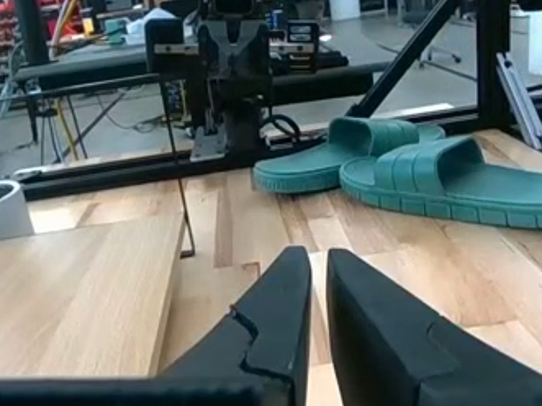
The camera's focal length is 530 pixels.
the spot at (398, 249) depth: 0.518 meters.
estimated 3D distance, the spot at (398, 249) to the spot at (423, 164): 0.099 meters.
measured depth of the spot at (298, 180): 0.679 meters.
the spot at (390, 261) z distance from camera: 0.502 meters.
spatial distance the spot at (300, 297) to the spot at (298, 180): 0.597 meters.
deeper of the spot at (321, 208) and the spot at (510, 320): The spot at (321, 208).
